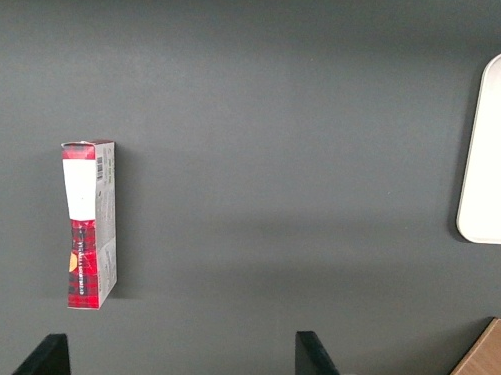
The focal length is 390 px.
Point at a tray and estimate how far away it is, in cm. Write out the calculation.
Location: (497, 147)
Edge pixels: (490, 62), (490, 243)
Size in the image = 243 − 62 = 181 px
Real size ≈ 24.7 cm
Distance from the camera = focal length × real size / size in the image = 390 × 24.7 / 181 = 53.2 cm
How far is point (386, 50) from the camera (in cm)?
50.1
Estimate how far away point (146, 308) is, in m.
0.574
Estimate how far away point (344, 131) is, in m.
0.523
